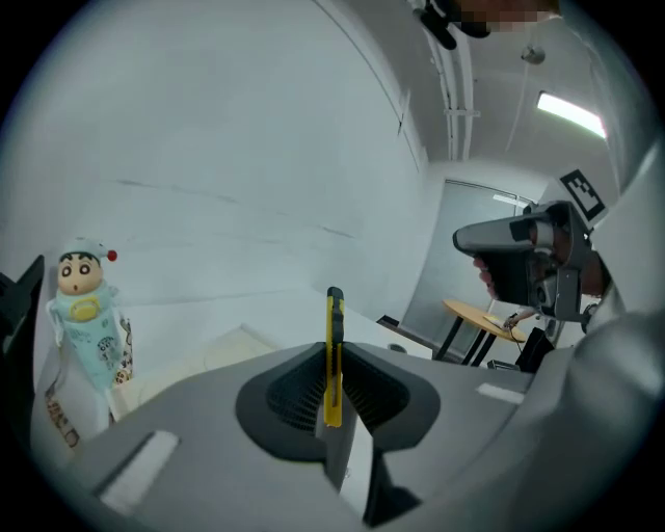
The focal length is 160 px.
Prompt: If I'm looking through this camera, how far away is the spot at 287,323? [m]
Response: 0.438

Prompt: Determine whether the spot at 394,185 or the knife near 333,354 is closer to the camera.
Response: knife near 333,354

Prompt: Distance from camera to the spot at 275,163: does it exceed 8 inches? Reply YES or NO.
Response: YES

